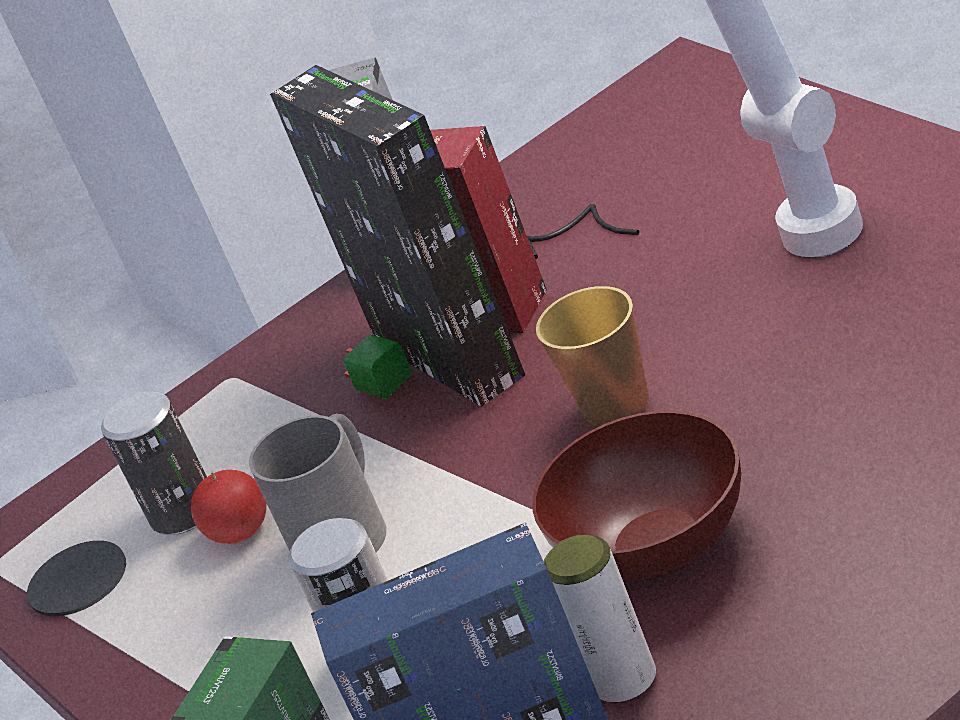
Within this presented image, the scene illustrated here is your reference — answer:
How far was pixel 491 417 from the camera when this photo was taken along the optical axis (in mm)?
2294

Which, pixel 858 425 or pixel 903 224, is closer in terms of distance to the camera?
pixel 858 425

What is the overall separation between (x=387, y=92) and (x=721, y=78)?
0.383 m

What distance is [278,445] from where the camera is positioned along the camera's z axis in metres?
2.192

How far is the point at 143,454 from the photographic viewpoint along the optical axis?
2244 millimetres

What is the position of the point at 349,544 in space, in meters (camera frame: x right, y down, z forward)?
(-0.103, 0.146, 2.004)

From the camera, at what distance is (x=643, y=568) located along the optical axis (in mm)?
1992

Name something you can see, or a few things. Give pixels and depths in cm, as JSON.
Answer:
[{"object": "can", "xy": [155, 459], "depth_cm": 224.9}, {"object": "coaster", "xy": [76, 578], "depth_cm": 229.1}]

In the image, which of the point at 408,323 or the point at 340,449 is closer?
the point at 340,449

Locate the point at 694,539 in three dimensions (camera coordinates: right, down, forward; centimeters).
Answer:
(16.8, 14.1, 198.3)

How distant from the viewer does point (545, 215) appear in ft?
8.327

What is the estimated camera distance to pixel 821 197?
2308mm

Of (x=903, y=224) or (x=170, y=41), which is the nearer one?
(x=903, y=224)

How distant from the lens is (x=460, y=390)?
2.331 m

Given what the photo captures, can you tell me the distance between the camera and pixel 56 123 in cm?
373.0

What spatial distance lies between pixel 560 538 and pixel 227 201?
1462mm

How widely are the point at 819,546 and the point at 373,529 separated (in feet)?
1.307

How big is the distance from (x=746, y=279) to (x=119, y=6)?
1204 millimetres
